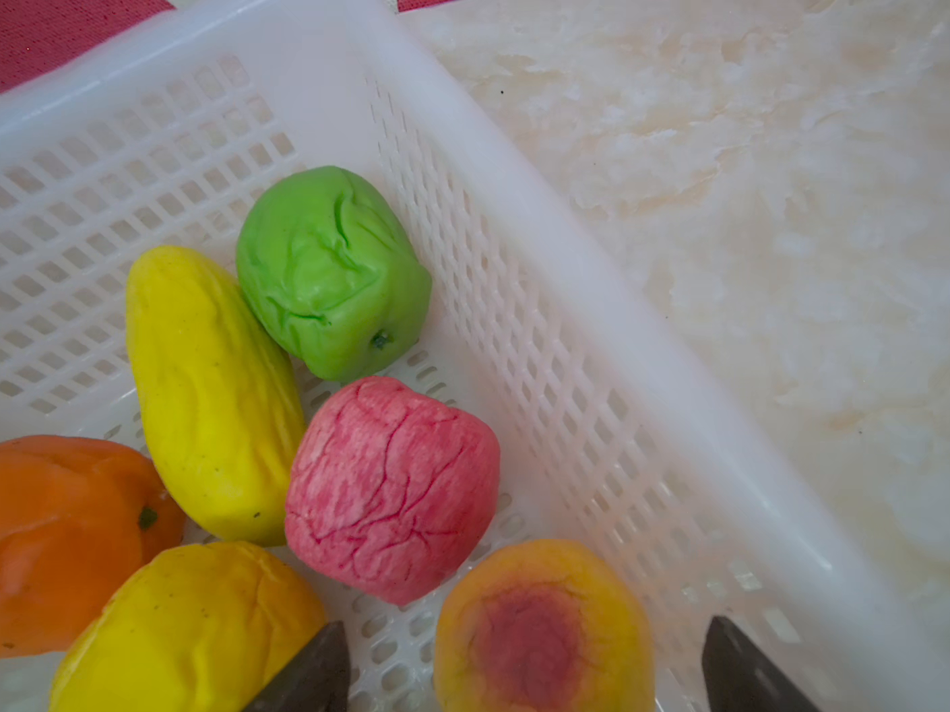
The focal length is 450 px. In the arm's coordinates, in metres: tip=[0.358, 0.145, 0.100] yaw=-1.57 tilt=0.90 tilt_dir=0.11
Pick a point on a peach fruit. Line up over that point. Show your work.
Peach fruit: pixel (544, 664)
Spot straight below the gripper: (530, 636)
Error right in the picture ≈ 0.003 m
Error up in the picture ≈ -0.006 m
Picture right, in the arm's axes = (cos(yaw), sin(yaw)) = (cos(-1.57), sin(-1.57)) = (0.001, -1.000)
Picture up, in the arm's axes = (-sin(yaw), cos(yaw)) = (1.000, 0.001)
Move = error right × picture right + error up × picture up = 0.003 × (0.001, -1.000) + (-0.006) × (1.000, 0.001) = (-0.006, -0.003) m
Goal = tip + move = (0.358, 0.145) + (-0.006, -0.003) = (0.352, 0.142) m
Distance to move = √((-0.006)² + (-0.003)²) = 0.007 m
Lined up to begin with (within 0.02 m)? 0.007 < 0.02, so yes
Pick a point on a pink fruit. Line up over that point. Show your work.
Pink fruit: pixel (393, 488)
Spot straight below the gripper: (530, 636)
Error right in the picture ≈ -0.039 m
Error up in the picture ≈ 0.035 m
Picture right, in the arm's axes = (cos(yaw), sin(yaw)) = (cos(-1.57), sin(-1.57)) = (0.001, -1.000)
Picture up, in the arm's axes = (-sin(yaw), cos(yaw)) = (1.000, 0.001)
Move = error right × picture right + error up × picture up = -0.039 × (0.001, -1.000) + 0.035 × (1.000, 0.001) = (0.035, 0.039) m
Goal = tip + move = (0.358, 0.145) + (0.035, 0.039) = (0.393, 0.184) m
Distance to move = √(0.035² + 0.039²) = 0.052 m
Lined up to begin with (within 0.02 m)? 0.052 ≥ 0.02, so no
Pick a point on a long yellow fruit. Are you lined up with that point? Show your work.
Long yellow fruit: pixel (208, 391)
Spot straight below the gripper: (530, 636)
Error right in the picture ≈ -0.111 m
Error up in the picture ≈ 0.071 m
Picture right, in the arm's axes = (cos(yaw), sin(yaw)) = (cos(-1.57), sin(-1.57)) = (0.001, -1.000)
Picture up, in the arm's axes = (-sin(yaw), cos(yaw)) = (1.000, 0.001)
Move = error right × picture right + error up × picture up = -0.111 × (0.001, -1.000) + 0.071 × (1.000, 0.001) = (0.071, 0.111) m
Goal = tip + move = (0.358, 0.145) + (0.071, 0.111) = (0.429, 0.256) m
Distance to move = √(0.071² + 0.111²) = 0.132 m
Lined up (within 0.02 m)? 0.132 ≥ 0.02, so no
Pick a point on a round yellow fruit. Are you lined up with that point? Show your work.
Round yellow fruit: pixel (178, 673)
Spot straight below the gripper: (530, 636)
Error right in the picture ≈ -0.089 m
Error up in the picture ≈ -0.007 m
Picture right, in the arm's axes = (cos(yaw), sin(yaw)) = (cos(-1.57), sin(-1.57)) = (0.001, -1.000)
Picture up, in the arm's axes = (-sin(yaw), cos(yaw)) = (1.000, 0.001)
Move = error right × picture right + error up × picture up = -0.089 × (0.001, -1.000) + (-0.007) × (1.000, 0.001) = (-0.007, 0.089) m
Goal = tip + move = (0.358, 0.145) + (-0.007, 0.089) = (0.351, 0.234) m
Distance to move = √((-0.007)² + 0.089²) = 0.089 m
Lined up (within 0.02 m)? 0.089 ≥ 0.02, so no
